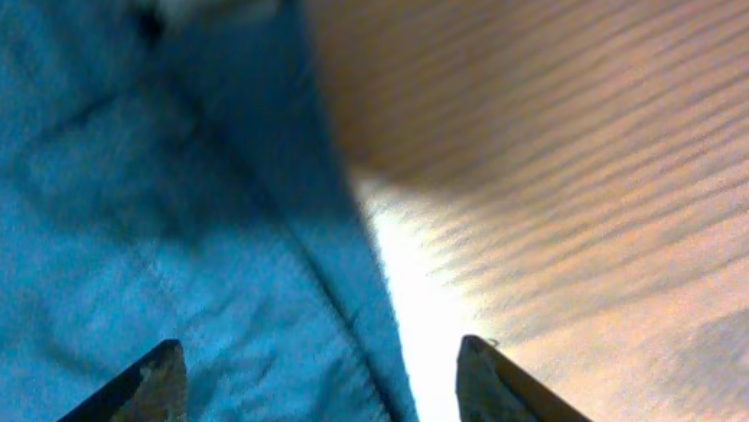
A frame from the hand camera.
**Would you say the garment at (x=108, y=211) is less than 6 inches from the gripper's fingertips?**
Yep

